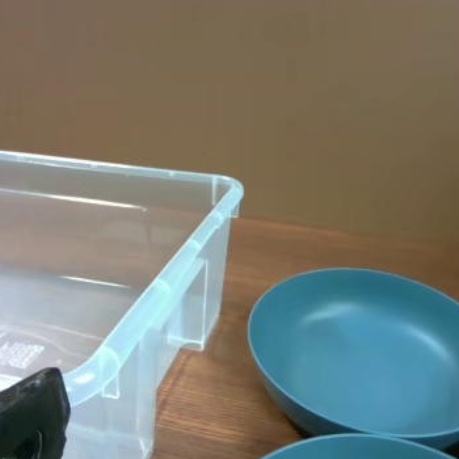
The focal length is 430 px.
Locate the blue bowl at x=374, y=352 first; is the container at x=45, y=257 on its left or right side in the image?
Left.
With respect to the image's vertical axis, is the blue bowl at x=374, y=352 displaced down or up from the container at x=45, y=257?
Down.
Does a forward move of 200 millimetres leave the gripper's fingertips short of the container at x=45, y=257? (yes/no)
Yes.
